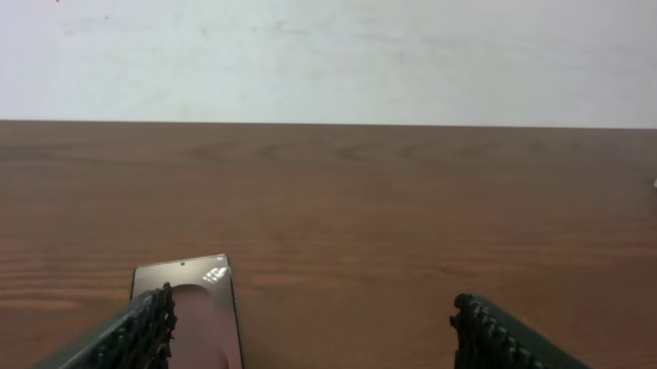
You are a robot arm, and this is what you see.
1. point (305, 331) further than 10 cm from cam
Yes.
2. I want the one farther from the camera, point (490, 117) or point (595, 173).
Point (490, 117).
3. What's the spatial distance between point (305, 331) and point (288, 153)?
Roughly 29.2 cm.
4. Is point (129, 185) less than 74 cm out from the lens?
Yes.
